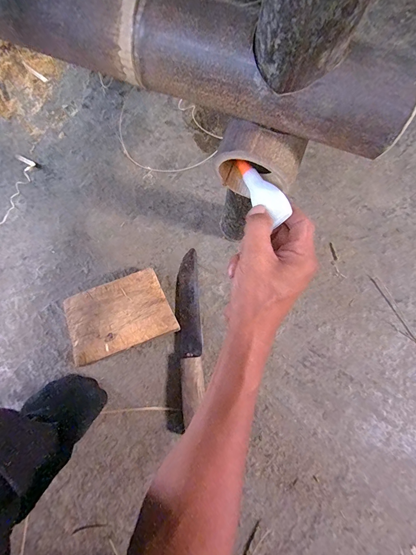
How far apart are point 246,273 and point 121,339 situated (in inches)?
11.48

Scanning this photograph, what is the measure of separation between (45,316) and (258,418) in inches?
15.73

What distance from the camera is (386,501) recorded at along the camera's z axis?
0.496 m

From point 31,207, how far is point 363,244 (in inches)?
24.68

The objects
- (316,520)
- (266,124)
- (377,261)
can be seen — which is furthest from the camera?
(377,261)

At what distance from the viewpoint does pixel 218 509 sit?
264mm

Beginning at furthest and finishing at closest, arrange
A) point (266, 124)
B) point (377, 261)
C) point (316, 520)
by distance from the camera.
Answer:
point (377, 261)
point (316, 520)
point (266, 124)

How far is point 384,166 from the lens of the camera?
2.002 ft

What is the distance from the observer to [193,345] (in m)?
0.529

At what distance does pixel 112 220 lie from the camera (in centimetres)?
58.4

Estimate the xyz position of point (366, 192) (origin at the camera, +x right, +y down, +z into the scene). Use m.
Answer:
(0.304, -0.163, 0.600)

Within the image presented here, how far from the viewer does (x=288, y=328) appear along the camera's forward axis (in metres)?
0.551

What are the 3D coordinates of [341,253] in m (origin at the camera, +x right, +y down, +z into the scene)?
(0.245, -0.044, 0.577)

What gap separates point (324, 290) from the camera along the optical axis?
1.845 ft

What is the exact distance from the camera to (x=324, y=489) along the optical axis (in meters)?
0.501

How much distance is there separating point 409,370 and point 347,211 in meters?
0.295

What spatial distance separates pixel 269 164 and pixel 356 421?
45.3cm

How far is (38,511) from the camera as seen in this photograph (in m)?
0.483

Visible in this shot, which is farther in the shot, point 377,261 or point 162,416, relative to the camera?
point 377,261

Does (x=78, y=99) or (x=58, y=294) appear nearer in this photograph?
(x=58, y=294)

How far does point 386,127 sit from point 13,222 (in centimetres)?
60.5

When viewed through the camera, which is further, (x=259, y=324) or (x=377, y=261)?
(x=377, y=261)

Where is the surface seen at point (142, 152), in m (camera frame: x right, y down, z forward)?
(-0.130, -0.250, 0.615)
